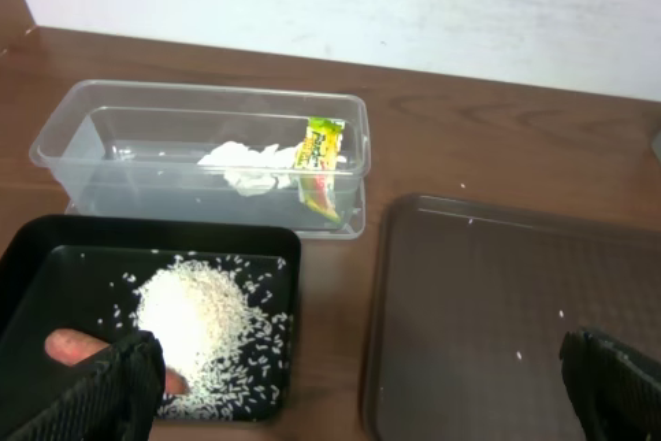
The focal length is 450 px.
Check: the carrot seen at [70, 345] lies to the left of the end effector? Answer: yes
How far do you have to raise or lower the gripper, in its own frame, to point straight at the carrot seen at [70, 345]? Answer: down by 21.0 cm
